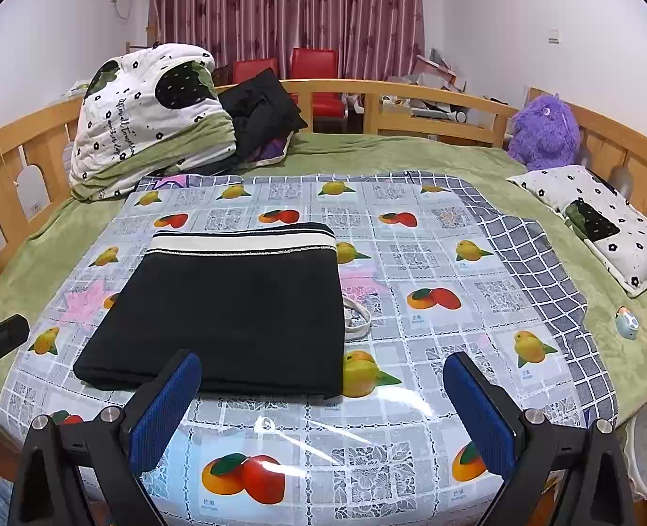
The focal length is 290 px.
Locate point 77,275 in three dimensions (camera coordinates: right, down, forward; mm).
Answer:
(-516, 22, 448)

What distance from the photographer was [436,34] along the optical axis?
187.5 centimetres

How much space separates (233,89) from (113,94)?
0.452m

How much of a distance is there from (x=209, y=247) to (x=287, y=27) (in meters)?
2.344

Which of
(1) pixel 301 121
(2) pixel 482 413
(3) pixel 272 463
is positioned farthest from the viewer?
(1) pixel 301 121

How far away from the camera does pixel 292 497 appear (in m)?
0.204

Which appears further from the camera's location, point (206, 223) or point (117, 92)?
point (117, 92)

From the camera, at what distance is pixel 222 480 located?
21.0 cm

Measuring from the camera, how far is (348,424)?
0.265 meters

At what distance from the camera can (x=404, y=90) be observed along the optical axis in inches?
40.56

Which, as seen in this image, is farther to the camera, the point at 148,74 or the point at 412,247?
the point at 148,74

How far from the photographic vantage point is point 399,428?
0.259 metres

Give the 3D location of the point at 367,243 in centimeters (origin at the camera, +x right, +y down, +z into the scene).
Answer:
(8.1, -3.6, 53.5)

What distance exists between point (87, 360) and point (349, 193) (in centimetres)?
61.4

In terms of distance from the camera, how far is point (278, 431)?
0.844 feet

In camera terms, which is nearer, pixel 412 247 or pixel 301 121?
pixel 412 247

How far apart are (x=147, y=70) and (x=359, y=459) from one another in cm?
113.5

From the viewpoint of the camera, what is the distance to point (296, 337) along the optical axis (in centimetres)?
31.1

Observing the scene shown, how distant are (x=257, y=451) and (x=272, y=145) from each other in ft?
2.791

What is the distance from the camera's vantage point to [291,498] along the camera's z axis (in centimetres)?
20.3

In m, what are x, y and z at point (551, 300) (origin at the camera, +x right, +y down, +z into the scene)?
(0.403, 0.063, 0.394)

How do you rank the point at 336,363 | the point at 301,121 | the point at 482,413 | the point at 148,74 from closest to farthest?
the point at 482,413 → the point at 336,363 → the point at 148,74 → the point at 301,121

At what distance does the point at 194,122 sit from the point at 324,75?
1711 millimetres
